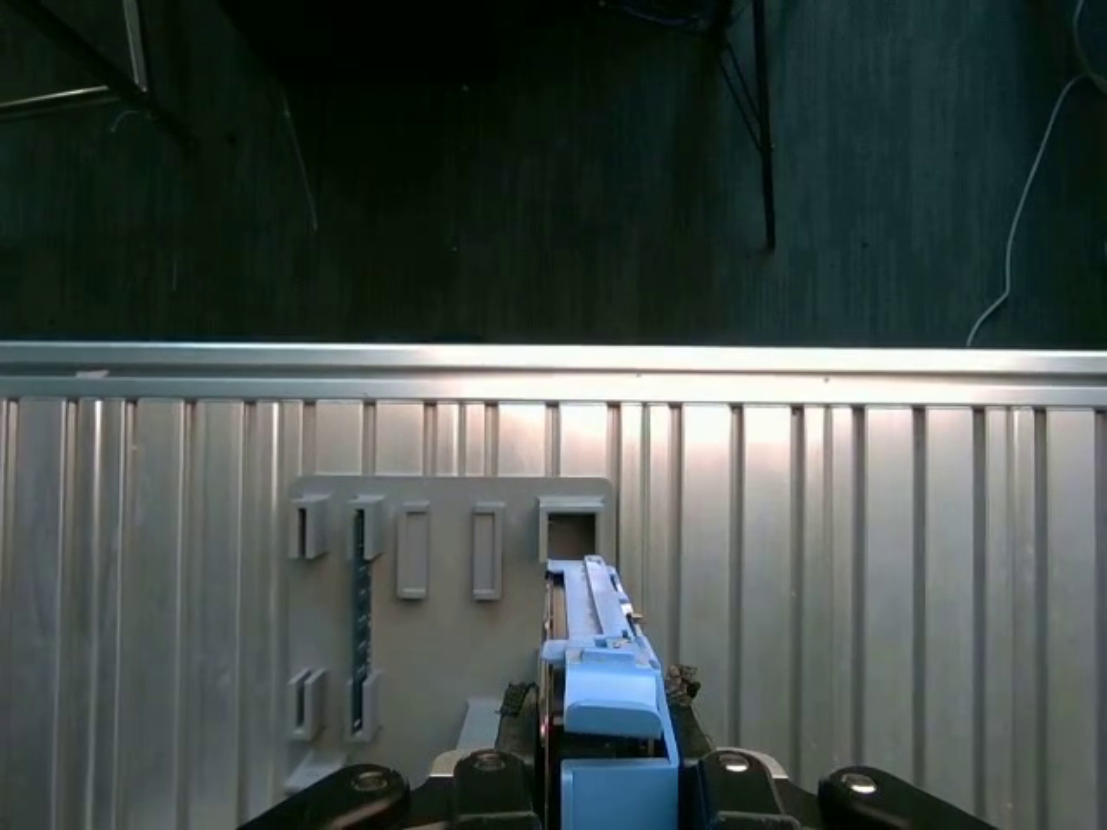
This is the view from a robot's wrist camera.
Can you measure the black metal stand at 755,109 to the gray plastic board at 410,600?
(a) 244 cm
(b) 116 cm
b

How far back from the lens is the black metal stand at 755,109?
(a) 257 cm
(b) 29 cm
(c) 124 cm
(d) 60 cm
c

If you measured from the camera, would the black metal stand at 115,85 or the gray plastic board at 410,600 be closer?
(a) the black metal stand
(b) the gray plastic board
b

